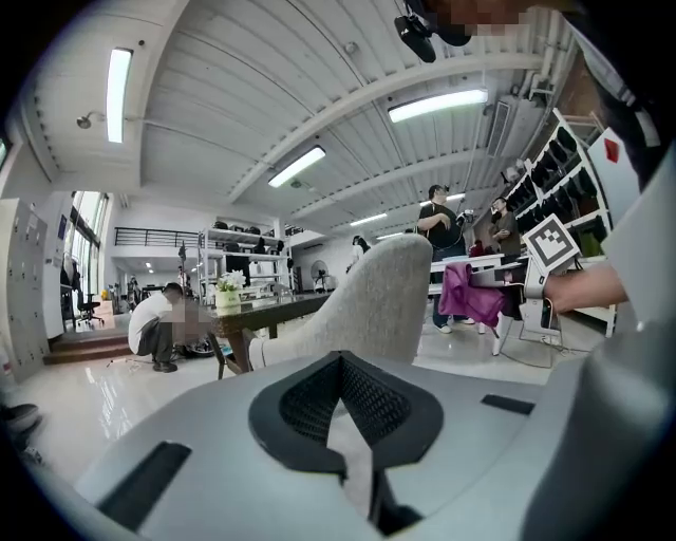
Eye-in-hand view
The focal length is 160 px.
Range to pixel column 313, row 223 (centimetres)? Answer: 536.3 cm
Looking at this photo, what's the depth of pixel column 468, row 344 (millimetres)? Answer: 1236 mm
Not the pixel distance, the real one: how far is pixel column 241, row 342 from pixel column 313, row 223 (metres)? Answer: 5.286 m
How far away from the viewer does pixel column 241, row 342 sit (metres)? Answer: 0.480 m
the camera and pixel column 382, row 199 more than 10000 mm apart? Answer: no
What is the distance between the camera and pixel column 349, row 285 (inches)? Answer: 8.7 in
